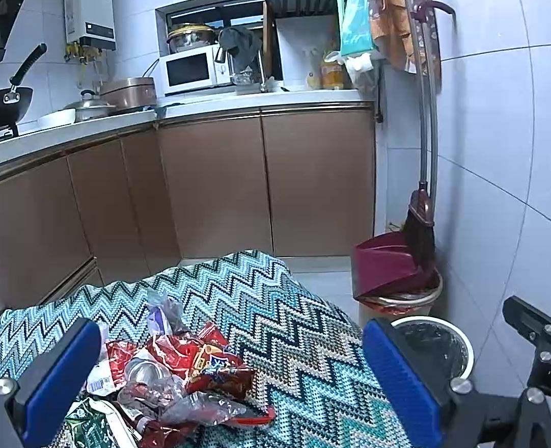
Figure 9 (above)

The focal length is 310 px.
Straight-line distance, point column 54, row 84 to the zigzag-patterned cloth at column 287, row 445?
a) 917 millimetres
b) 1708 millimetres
b)
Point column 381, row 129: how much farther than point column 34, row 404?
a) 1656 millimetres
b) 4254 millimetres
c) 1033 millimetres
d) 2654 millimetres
c)
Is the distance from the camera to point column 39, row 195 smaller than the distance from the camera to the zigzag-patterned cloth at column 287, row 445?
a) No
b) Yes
a)
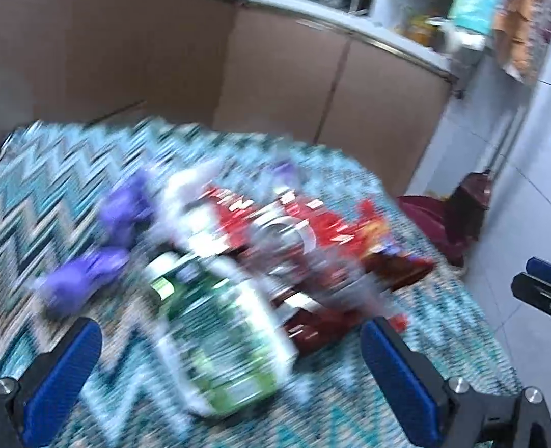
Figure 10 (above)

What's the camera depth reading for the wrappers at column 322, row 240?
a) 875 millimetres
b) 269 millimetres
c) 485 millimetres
b)
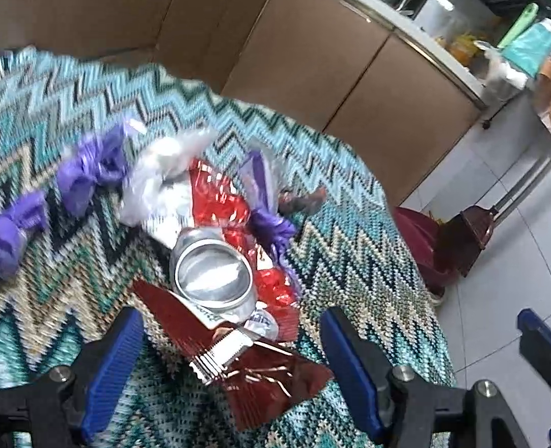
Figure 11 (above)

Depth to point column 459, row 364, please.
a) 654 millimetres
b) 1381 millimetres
a)
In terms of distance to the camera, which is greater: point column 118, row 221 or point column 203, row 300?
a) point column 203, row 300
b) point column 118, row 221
b)
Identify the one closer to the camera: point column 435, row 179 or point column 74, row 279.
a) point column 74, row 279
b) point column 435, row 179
a)
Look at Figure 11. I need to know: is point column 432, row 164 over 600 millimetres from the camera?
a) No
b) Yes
b)
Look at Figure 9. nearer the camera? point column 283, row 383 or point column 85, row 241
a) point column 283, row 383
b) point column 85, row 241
a)
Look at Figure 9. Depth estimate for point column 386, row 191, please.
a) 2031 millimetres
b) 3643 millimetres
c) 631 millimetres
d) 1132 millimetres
d)
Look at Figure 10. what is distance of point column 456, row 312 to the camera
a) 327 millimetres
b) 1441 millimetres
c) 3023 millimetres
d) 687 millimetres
a)
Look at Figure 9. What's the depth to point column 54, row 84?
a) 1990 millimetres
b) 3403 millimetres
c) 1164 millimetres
c)
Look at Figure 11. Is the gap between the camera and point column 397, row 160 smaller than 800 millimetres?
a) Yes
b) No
b)
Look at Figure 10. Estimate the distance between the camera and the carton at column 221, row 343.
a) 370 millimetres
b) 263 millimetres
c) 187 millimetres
c)
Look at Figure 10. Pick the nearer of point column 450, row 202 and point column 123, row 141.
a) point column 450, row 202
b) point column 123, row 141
b)
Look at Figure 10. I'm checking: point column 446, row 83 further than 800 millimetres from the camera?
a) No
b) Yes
b)
